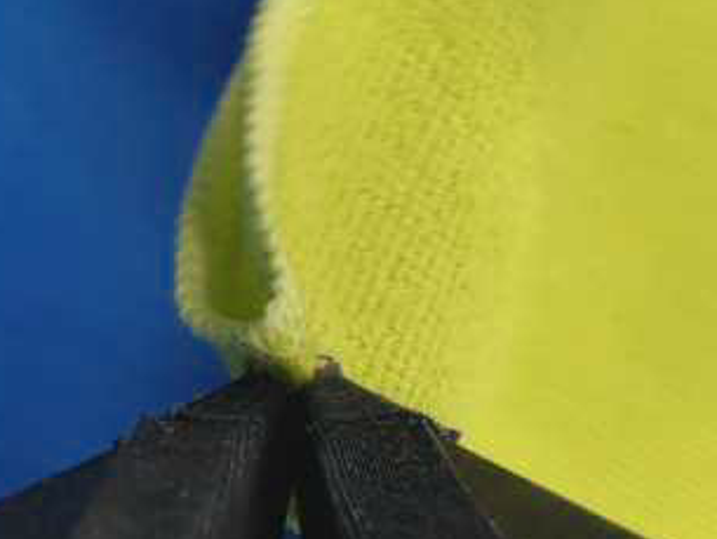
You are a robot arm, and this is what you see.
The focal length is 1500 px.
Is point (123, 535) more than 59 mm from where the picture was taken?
Yes.
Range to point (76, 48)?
Around 234 mm.
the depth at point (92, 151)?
Around 230 mm.
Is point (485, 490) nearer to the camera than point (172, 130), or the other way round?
Point (485, 490).
